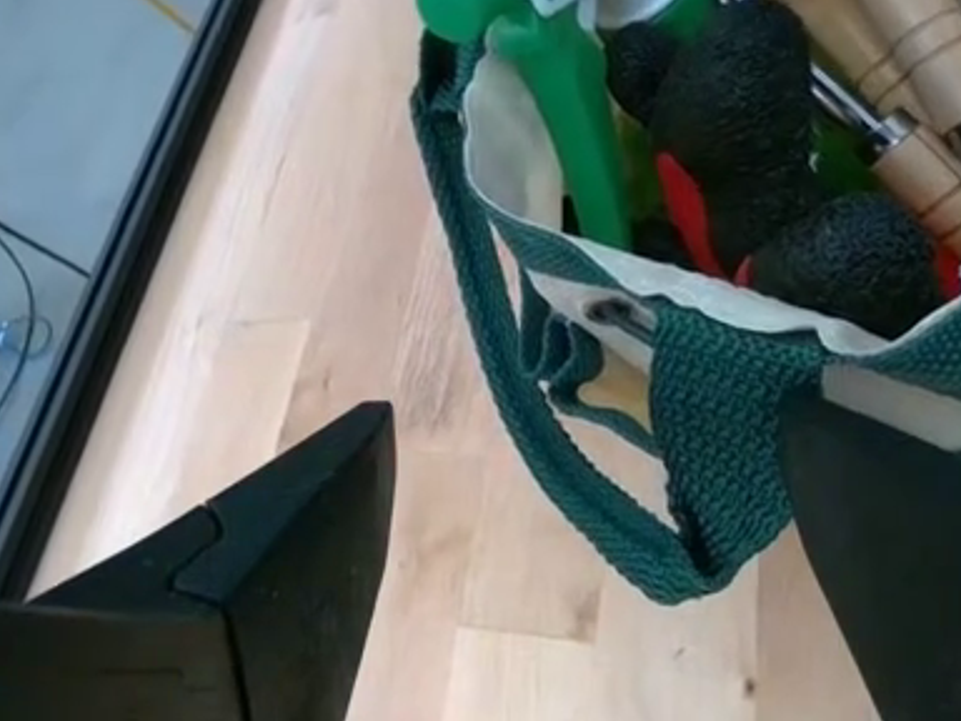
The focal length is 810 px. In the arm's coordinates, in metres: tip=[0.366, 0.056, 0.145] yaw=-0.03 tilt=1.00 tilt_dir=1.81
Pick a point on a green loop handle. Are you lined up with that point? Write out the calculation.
Green loop handle: pixel (699, 489)
Where the gripper would land if lowered vertically: (750, 635)
Gap right in the picture ≈ 0.011 m, ignoring height (the point only appears left of the landing spot because of the viewpoint)
Gap up in the picture ≈ -0.003 m
Picture right, in the arm's axes = (cos(yaw), sin(yaw)) = (cos(-0.03), sin(-0.03)) = (1.000, -0.030)
Picture up, in the arm's axes = (-sin(yaw), cos(yaw)) = (0.030, 1.000)
Move = gap right × picture right + gap up × picture up = 0.011 × (1.000, -0.030) + (-0.003) × (0.030, 1.000) = (0.011, -0.003) m
New position = tip + move = (0.366, 0.056) + (0.011, -0.003) = (0.377, 0.053) m
Distance to move = √(0.011² + (-0.003)²) = 0.011 m
Lined up (within 0.02 m)? 0.011 < 0.02, so yes
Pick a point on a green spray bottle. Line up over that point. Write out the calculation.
Green spray bottle: pixel (536, 1)
Where the gripper would land if lowered vertically: (750, 635)
Gap right in the picture ≈ -0.001 m
Gap up in the picture ≈ 0.083 m
Picture right, in the arm's axes = (cos(yaw), sin(yaw)) = (cos(-0.03), sin(-0.03)) = (1.000, -0.030)
Picture up, in the arm's axes = (-sin(yaw), cos(yaw)) = (0.030, 1.000)
Move = gap right × picture right + gap up × picture up = -0.001 × (1.000, -0.030) + 0.083 × (0.030, 1.000) = (0.001, 0.083) m
New position = tip + move = (0.366, 0.056) + (0.001, 0.083) = (0.367, 0.139) m
Distance to move = √(0.001² + 0.083²) = 0.083 m
Lined up before the move (within 0.02 m)? 0.083 ≥ 0.02, so no
